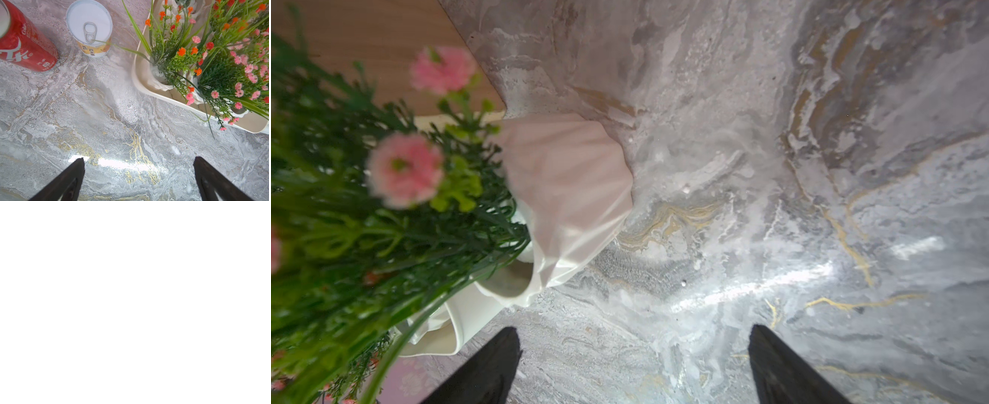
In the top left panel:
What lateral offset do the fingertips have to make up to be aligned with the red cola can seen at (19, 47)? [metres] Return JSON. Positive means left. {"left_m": 0.150}
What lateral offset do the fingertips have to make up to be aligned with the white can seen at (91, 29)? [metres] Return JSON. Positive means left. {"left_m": 0.083}
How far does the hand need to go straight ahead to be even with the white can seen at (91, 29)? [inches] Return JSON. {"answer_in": 6.5}
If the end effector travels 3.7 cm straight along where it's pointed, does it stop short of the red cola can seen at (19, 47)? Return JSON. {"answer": true}
